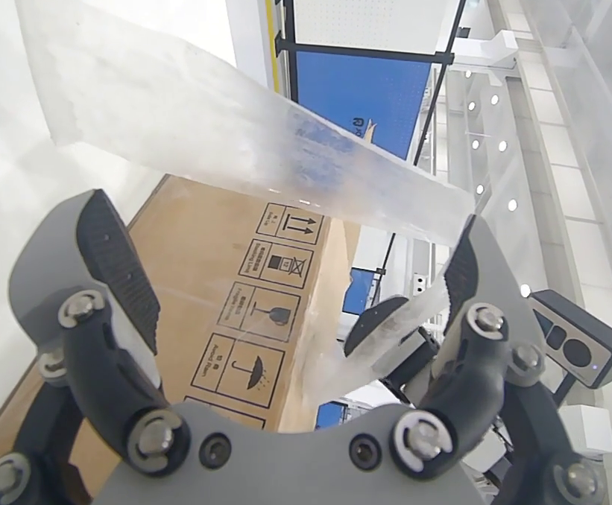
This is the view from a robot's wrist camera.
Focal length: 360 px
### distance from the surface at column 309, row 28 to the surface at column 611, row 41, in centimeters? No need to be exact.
520

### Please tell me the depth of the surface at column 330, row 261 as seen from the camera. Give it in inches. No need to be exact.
11

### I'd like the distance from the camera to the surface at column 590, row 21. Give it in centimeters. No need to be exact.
486

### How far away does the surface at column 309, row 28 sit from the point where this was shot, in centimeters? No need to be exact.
215

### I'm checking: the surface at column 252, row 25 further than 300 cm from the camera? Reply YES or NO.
NO

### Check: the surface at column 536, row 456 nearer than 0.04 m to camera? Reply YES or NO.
NO

